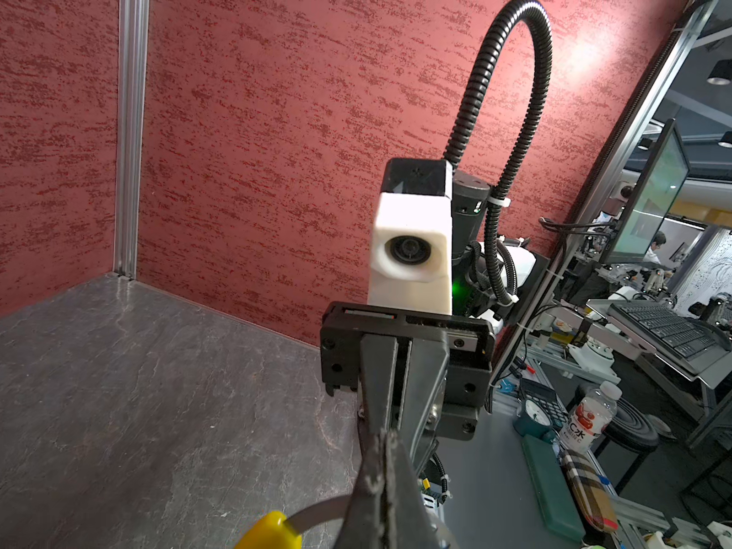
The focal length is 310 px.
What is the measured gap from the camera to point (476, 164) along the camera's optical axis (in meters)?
0.668

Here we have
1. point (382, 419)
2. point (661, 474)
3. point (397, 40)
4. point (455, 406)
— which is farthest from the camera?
point (661, 474)

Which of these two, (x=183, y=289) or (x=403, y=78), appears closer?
(x=403, y=78)

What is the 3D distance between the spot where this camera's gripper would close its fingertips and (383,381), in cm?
5.4

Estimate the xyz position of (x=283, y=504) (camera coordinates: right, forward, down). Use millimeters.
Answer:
(-121, 471, 321)

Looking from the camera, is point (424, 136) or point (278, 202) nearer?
point (424, 136)

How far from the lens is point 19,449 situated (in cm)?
44.1

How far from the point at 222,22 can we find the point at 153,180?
0.372m

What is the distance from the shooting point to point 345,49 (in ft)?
2.070

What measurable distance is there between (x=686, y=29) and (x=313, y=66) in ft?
2.277

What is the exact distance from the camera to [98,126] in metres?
0.678

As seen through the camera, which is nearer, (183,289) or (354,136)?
(354,136)

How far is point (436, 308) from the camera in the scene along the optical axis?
0.180 meters

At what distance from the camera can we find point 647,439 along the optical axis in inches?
44.97

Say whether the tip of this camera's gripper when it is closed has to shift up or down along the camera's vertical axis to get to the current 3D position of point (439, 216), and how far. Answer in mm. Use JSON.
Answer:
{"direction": "up", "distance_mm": 71}

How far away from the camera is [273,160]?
28.60 inches

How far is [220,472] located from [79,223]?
599mm

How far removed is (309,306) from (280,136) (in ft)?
1.303

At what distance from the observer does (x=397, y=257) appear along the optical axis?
134 mm

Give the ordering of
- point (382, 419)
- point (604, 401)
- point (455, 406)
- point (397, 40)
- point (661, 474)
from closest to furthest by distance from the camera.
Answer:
point (382, 419), point (455, 406), point (397, 40), point (604, 401), point (661, 474)

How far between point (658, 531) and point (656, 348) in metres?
0.431

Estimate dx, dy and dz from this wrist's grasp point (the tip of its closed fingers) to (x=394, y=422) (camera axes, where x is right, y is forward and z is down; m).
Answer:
(0.008, 0.047, 0.013)

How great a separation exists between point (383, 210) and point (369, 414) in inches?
3.31

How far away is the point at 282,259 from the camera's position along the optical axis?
808 millimetres

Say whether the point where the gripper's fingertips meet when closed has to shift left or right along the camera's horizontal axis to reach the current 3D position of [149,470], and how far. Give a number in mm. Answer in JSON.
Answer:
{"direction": "left", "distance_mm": 312}

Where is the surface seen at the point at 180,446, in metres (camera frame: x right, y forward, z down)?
(-0.286, 0.501, 0.250)

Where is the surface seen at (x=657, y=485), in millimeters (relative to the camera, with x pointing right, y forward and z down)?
(1908, 1901, 1287)
